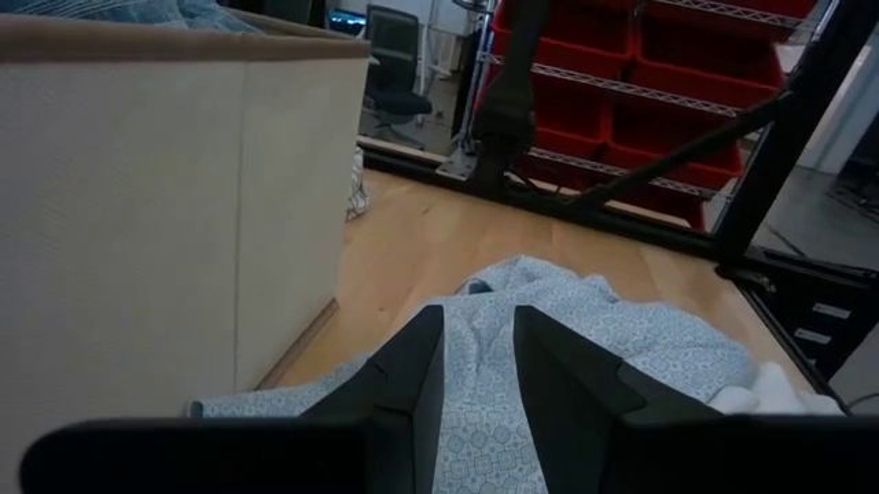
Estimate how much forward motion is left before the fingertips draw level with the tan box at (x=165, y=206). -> Roughly 0.063 m.
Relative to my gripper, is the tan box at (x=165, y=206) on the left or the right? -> left
